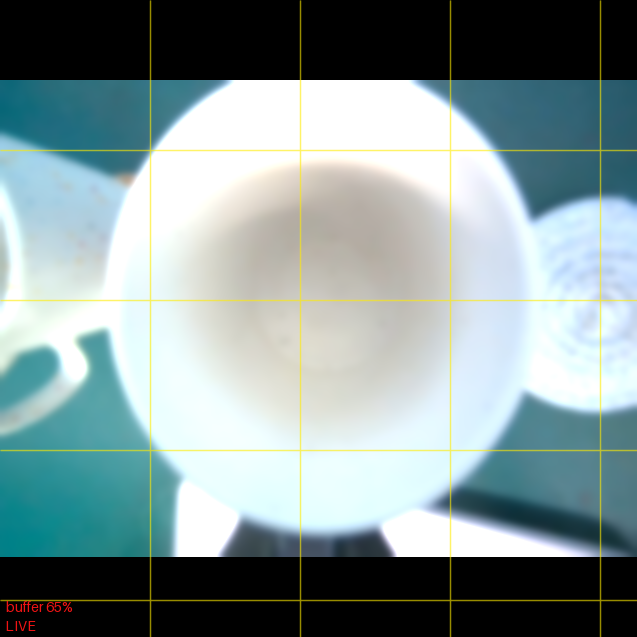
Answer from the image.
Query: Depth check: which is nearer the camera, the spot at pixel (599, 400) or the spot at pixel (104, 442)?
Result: spot at pixel (599, 400)
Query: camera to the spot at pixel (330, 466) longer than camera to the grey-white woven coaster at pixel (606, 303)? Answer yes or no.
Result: No
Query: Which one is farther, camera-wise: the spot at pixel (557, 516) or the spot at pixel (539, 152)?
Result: spot at pixel (557, 516)
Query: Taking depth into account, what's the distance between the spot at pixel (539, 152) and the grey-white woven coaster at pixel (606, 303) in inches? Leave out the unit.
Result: 3.4
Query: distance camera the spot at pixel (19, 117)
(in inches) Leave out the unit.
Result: 6.9
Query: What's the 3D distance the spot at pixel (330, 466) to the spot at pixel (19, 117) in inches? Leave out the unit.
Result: 12.0
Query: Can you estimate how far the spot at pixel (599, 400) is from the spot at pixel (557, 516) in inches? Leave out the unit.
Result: 2.9
